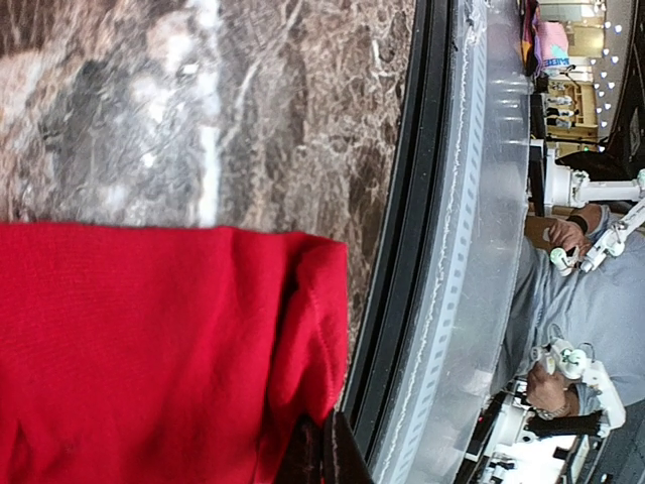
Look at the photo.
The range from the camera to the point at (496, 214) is 0.300 m.
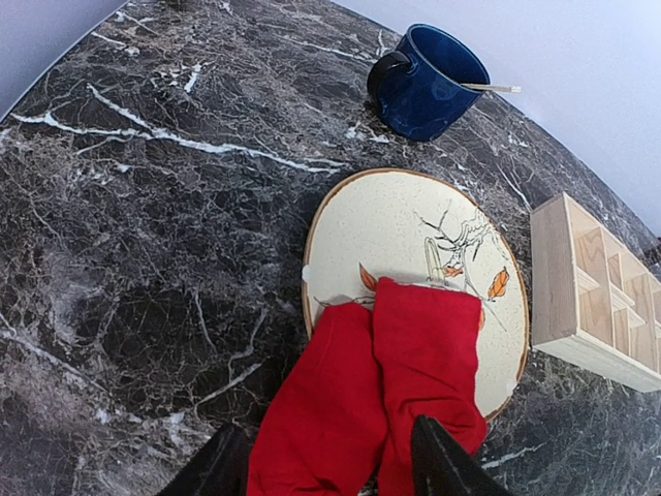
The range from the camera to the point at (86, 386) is 0.161 m.
